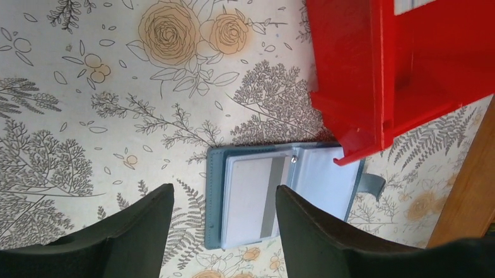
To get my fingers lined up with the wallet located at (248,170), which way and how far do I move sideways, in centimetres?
Right 1.8 centimetres.

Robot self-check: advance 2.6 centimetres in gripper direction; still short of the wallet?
Yes.

